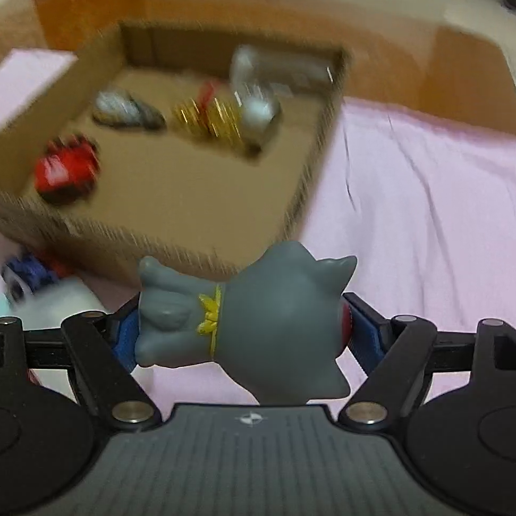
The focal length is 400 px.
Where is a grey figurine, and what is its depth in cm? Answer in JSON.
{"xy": [246, 328], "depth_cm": 10.8}
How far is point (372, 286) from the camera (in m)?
0.274
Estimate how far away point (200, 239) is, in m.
0.286
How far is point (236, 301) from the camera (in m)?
0.113
